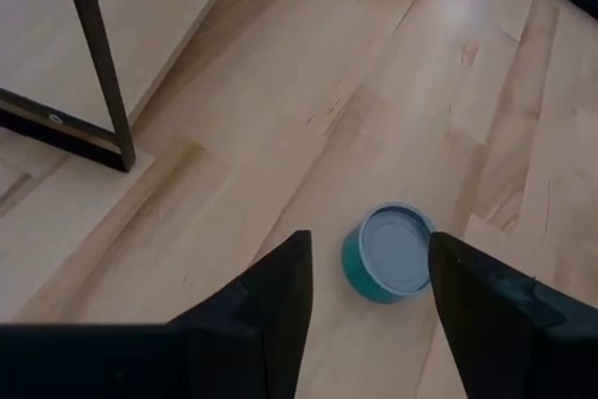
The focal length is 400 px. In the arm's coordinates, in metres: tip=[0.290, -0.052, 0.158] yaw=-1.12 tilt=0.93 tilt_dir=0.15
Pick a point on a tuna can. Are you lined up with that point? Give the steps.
Tuna can: pixel (391, 253)
Going straight down, the gripper lands at: (260, 340)
Error right in the image ≈ 0.080 m
Error up in the image ≈ 0.057 m
Image right, in the arm's axes = (cos(yaw), sin(yaw)) = (cos(-1.12), sin(-1.12)) = (0.436, -0.900)
Image up, in the arm's axes = (-sin(yaw), cos(yaw)) = (0.900, 0.436)
Move = error right × image right + error up × image up = 0.080 × (0.436, -0.900) + 0.057 × (0.900, 0.436) = (0.086, -0.047) m
Target = tip + move = (0.290, -0.052) + (0.086, -0.047) = (0.376, -0.099) m
Distance to move = √(0.086² + (-0.047)²) = 0.098 m
Lined up (within 0.02 m)? 0.098 ≥ 0.02, so no
